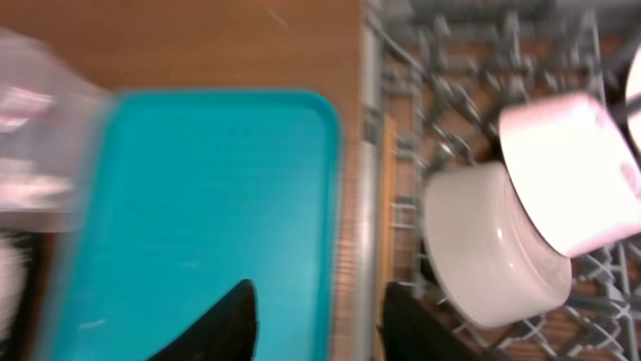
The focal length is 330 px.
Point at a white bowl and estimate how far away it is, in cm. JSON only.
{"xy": [504, 275], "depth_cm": 19.5}
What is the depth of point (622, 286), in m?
0.268
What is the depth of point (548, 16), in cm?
30.5
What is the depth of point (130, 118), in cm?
41.5
